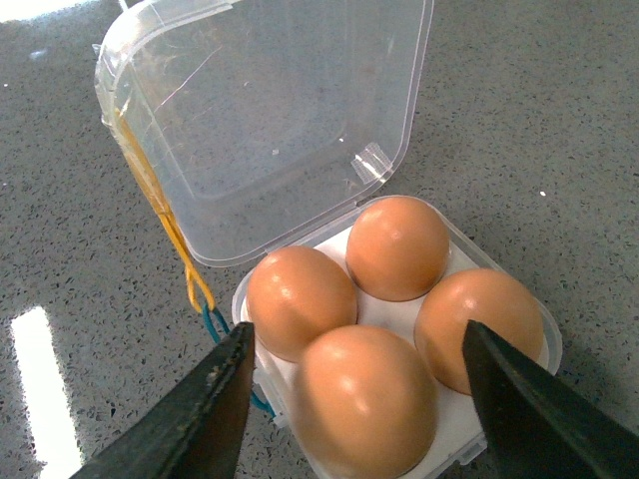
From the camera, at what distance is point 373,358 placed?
10.5 cm

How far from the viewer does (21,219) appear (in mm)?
245

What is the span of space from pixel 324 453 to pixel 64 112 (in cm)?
33.2

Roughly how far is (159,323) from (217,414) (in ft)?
0.445

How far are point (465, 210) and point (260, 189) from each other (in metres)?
0.120

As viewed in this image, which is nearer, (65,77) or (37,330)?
(37,330)

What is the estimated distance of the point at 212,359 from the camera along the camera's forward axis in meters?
0.081

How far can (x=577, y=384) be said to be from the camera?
0.524 feet

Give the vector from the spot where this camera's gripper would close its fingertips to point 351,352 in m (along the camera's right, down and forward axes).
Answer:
(0.001, 0.007, 0.007)

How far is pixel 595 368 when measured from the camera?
0.534ft

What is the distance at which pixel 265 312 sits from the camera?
134 millimetres

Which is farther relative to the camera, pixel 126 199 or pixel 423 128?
pixel 423 128

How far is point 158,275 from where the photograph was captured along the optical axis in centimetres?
21.0

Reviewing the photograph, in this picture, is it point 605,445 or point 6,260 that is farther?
point 6,260

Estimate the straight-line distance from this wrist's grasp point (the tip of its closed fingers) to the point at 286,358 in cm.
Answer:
4.4

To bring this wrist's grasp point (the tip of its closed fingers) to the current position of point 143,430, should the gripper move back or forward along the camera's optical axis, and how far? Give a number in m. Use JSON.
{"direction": "back", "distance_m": 0.037}

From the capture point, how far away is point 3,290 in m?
0.214

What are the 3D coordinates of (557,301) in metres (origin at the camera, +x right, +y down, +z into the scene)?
(0.109, 0.027, 0.182)

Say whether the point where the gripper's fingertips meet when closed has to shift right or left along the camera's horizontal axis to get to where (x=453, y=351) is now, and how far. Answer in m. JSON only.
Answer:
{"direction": "right", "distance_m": 0.033}

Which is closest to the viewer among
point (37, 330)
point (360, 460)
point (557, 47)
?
point (360, 460)

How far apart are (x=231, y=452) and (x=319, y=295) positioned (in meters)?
0.062

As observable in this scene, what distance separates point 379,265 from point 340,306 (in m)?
0.023

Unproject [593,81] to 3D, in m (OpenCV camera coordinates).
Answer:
(0.194, -0.116, 0.280)

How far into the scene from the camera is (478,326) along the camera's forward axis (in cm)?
9.4

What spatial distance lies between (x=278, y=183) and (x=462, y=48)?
0.205 m

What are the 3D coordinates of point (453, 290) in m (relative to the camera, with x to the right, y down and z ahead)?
(0.044, 0.015, 0.131)

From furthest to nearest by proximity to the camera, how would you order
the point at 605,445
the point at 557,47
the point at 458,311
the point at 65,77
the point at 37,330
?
the point at 65,77 → the point at 557,47 → the point at 37,330 → the point at 458,311 → the point at 605,445
